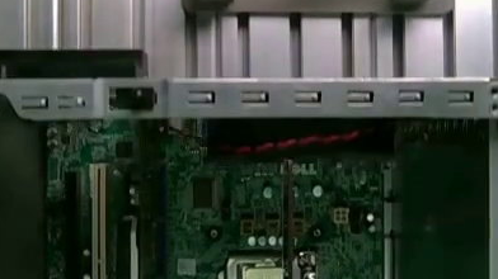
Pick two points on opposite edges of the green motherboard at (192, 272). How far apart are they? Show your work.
True size ≈ 24.4 cm
Endpoints: (47, 272), (384, 272)
Size in pixels = 384 - 47 = 337 px
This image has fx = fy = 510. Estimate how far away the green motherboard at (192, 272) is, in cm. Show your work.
Distance from the camera = focal length × true size / size in pixels = 510 × 24.4 / 337 = 36.9 cm
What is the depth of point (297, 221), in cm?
36.8
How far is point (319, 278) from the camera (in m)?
0.37
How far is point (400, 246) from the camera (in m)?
0.36
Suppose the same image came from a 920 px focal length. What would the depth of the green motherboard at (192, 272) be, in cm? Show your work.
Distance from the camera = focal length × true size / size in pixels = 920 × 24.4 / 337 = 66.6 cm
